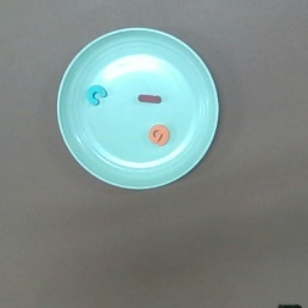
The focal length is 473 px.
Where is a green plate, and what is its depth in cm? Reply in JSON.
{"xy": [129, 159], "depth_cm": 60.1}
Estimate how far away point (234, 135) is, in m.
0.60
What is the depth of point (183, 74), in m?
0.58
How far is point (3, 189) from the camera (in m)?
0.61
